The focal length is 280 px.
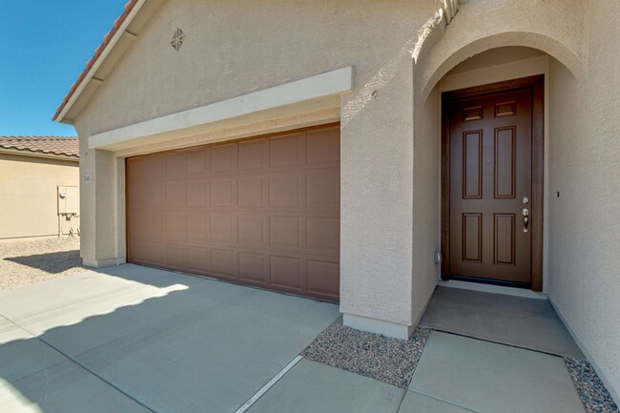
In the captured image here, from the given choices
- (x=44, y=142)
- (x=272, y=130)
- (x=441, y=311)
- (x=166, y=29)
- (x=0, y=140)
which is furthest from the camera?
(x=44, y=142)

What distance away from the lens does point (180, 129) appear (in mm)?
4859

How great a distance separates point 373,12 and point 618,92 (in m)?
2.28

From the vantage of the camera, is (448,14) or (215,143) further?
(215,143)

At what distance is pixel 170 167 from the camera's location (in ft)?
19.9

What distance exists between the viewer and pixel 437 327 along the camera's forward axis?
3.13 meters

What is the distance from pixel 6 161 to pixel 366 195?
13571 mm

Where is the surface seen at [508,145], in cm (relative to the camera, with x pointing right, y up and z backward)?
(300, 92, -418)

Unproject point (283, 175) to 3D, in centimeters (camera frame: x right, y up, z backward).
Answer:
(-42, 50, -443)

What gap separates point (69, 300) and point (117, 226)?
2.88 metres

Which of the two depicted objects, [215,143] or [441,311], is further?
[215,143]

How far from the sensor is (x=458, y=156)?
448 cm

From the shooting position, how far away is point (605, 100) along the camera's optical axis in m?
2.17

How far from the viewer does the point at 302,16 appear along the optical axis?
3521 millimetres

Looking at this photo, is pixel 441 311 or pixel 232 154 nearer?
pixel 441 311

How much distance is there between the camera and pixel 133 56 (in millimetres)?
5754

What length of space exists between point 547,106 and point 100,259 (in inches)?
352

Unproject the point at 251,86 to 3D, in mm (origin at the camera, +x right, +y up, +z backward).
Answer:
(-846, 1733, -3992)

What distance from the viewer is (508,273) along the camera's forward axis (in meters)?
4.22

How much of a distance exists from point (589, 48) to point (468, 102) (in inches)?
80.0

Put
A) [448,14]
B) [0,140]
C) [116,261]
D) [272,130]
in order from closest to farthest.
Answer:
[448,14] → [272,130] → [116,261] → [0,140]

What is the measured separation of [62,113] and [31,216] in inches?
269

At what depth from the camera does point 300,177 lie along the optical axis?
424 centimetres
